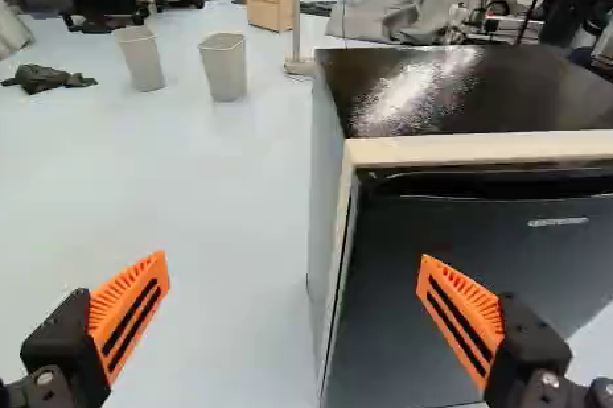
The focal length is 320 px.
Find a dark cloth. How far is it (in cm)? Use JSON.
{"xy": [33, 78], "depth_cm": 230.6}
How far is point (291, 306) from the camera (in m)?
1.060
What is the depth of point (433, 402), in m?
0.809
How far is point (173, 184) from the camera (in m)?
1.542
